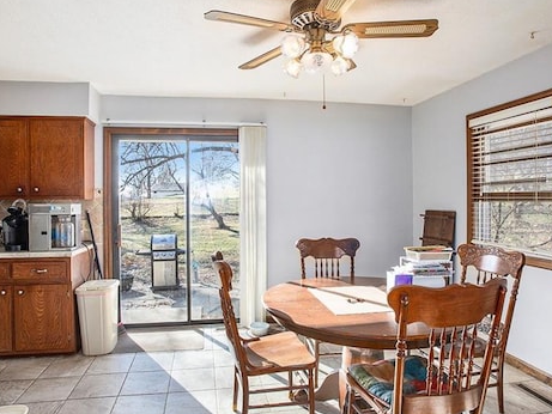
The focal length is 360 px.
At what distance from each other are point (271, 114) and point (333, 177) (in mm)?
1014

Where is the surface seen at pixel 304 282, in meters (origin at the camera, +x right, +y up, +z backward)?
(0.21, -0.56, -2.73)

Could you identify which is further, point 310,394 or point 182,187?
point 182,187

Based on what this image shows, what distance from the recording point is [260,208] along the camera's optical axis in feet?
12.9

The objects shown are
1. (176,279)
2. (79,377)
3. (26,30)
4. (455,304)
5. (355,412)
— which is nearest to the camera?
(455,304)

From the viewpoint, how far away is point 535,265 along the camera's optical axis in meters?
2.86

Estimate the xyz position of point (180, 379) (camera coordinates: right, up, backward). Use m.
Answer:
(-0.75, -1.34, -2.82)

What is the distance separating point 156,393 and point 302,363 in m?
1.25

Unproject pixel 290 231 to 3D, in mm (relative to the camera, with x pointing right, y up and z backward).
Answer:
(155, -276, -4125)

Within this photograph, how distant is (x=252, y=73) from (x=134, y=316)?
9.27 ft

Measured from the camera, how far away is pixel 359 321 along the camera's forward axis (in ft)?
6.17

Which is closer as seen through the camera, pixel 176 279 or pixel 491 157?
pixel 491 157

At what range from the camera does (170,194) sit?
3.96 metres

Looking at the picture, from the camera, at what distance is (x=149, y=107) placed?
385cm

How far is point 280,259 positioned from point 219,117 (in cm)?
170

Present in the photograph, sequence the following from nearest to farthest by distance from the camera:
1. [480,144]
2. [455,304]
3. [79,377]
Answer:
[455,304], [79,377], [480,144]

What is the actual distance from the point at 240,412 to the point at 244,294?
5.08ft

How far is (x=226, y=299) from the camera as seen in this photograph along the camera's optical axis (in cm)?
201

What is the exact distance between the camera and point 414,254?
91.0 inches

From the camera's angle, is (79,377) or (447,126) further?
(447,126)

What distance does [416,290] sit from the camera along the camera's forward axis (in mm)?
1394

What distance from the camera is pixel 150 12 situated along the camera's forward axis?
6.93 feet

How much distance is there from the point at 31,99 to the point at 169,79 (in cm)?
131
